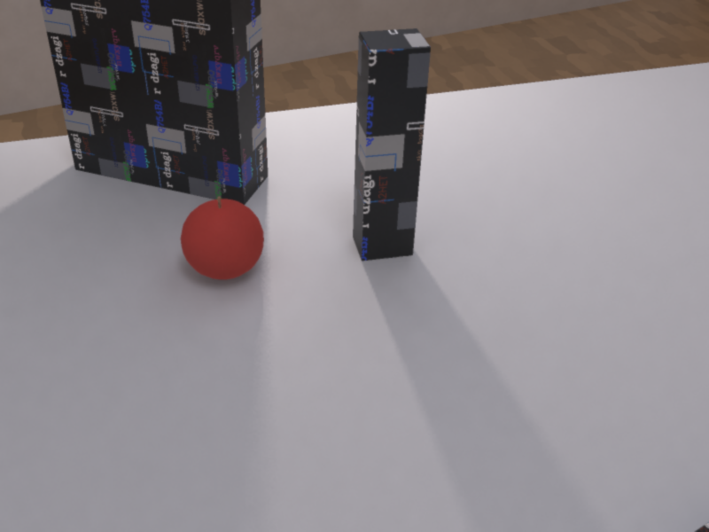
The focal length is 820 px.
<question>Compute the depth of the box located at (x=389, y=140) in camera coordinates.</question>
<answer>67.4 centimetres</answer>
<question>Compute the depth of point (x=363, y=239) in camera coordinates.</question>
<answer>72.9 centimetres</answer>
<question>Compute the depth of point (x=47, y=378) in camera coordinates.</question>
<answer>61.8 centimetres</answer>
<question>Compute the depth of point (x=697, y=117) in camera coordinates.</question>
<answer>99.0 centimetres</answer>
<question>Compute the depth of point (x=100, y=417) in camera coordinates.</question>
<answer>58.9 centimetres</answer>
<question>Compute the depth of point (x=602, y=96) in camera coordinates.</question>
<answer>103.0 centimetres</answer>
